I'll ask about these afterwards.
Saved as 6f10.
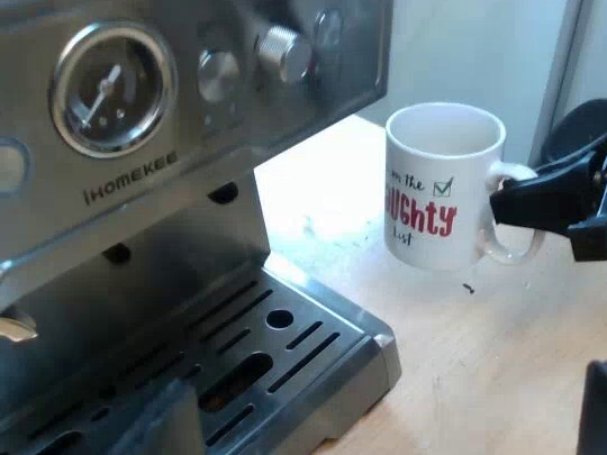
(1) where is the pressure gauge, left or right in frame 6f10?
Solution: Left
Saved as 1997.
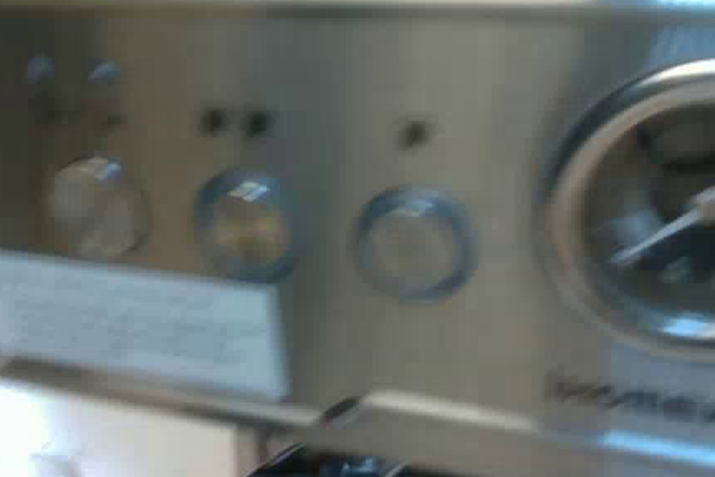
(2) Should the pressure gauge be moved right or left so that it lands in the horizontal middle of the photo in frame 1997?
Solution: Left
